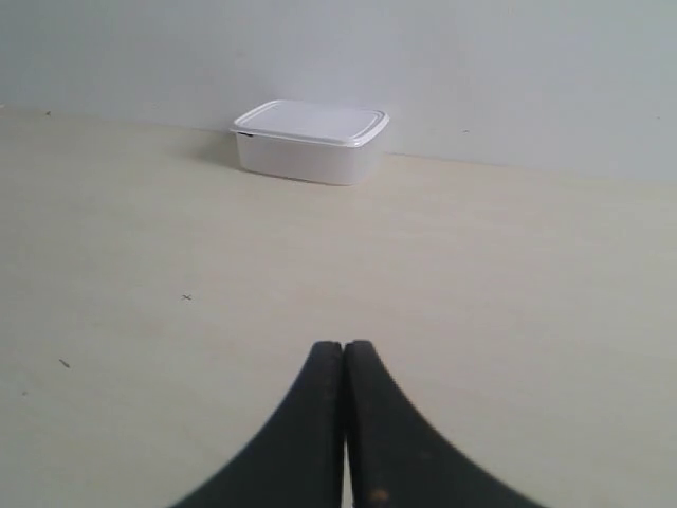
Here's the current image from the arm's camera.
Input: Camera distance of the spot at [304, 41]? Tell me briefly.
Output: It's roughly 27.9 in from the lens.
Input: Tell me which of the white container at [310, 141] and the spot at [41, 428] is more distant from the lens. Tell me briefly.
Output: The white container at [310, 141] is further.
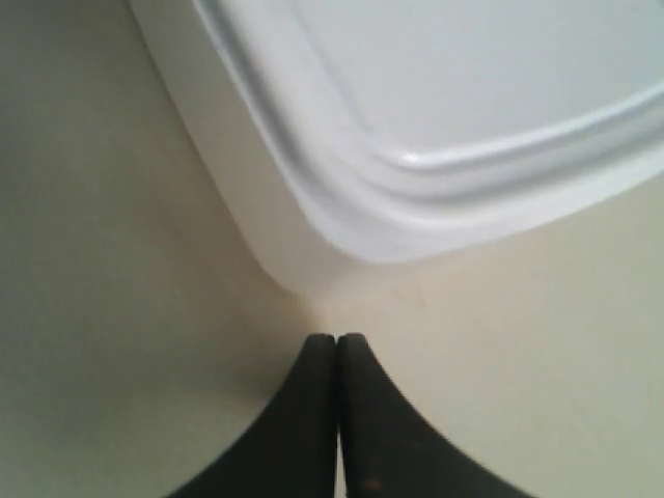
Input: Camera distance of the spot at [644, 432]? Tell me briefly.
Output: It's roughly 6.4 in from the lens.
